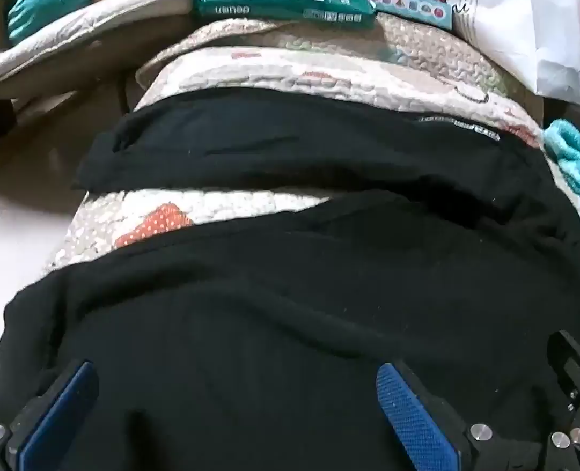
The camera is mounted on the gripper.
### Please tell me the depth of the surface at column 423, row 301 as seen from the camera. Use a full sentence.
Measured from the camera, the surface at column 423, row 301 is 7 inches away.

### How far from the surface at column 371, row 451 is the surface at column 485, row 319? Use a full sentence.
distance from the surface at column 485, row 319 to the surface at column 371, row 451 is roughly 5 inches

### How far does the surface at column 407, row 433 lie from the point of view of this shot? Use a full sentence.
The camera sees the surface at column 407, row 433 at a depth of 3 inches.

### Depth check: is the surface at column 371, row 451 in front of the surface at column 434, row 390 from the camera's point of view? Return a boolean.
True

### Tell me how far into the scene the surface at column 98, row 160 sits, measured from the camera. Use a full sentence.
The depth of the surface at column 98, row 160 is 10 inches.

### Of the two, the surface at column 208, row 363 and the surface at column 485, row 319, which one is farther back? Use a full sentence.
Seen from the camera, of the surface at column 208, row 363 and the surface at column 485, row 319 the further one is the surface at column 485, row 319.

